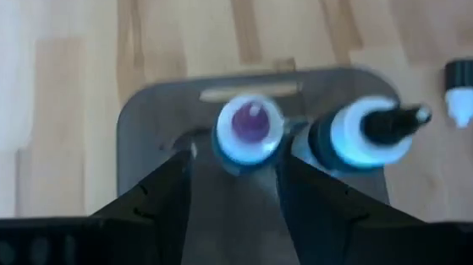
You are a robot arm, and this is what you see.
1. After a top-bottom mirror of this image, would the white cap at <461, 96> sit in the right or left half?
Right.
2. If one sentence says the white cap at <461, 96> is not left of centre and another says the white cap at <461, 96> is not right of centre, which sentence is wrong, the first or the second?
The second.
